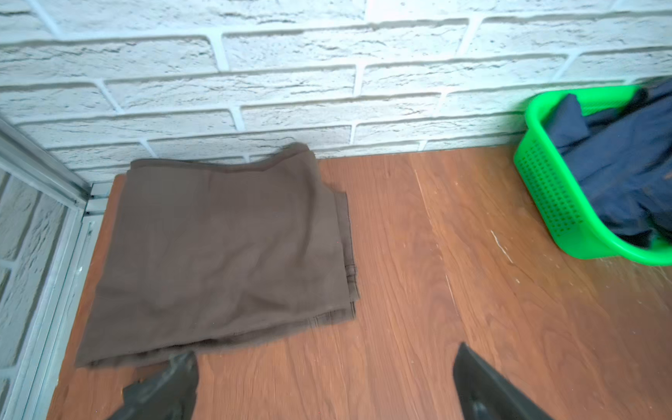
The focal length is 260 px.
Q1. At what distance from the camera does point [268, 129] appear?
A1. roughly 0.404 meters

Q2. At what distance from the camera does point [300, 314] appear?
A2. roughly 0.350 meters

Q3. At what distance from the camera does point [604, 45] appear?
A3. roughly 0.366 meters

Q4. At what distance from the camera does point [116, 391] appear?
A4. roughly 0.305 meters

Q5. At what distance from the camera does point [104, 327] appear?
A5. roughly 0.326 meters

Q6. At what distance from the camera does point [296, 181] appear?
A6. roughly 0.407 meters

